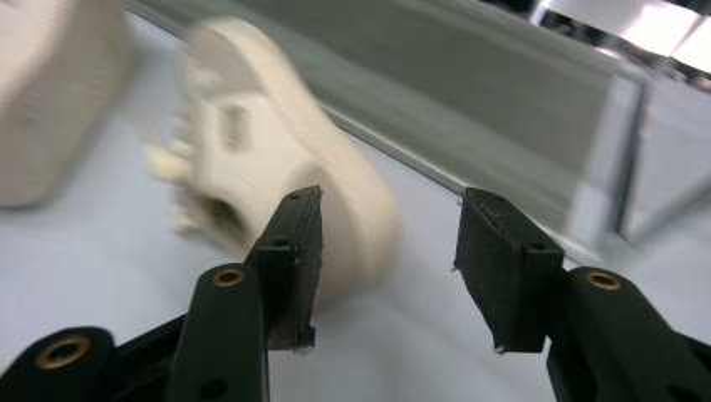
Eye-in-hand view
1. Identify the one closer to the camera: the spot at pixel [22, 231] or the spot at pixel [190, 186].
1) the spot at pixel [190, 186]
2) the spot at pixel [22, 231]
1) the spot at pixel [190, 186]
2. Identify the one closer to the camera: the spot at pixel [285, 381] or the spot at pixel [368, 42].
1) the spot at pixel [368, 42]
2) the spot at pixel [285, 381]
2) the spot at pixel [285, 381]
3. the depth at the spot at pixel [376, 325]?
1) 6.9 cm
2) 16.7 cm
3) 10.7 cm
2) 16.7 cm
4. Can you tell how far the spot at pixel [274, 111] is from the camera?
1) 14.7 cm
2) 27.2 cm
1) 14.7 cm
5. The spot at pixel [59, 314] is how far from the camera?
1) 6.9 cm
2) 3.1 cm
3) 1.4 cm
4) 15.0 cm
4) 15.0 cm
6. Kindly provide the distance between the spot at pixel [190, 186] and the spot at pixel [59, 314].
1) 13.9 cm
2) 24.8 cm
3) 44.1 cm
4) 7.8 cm
4) 7.8 cm
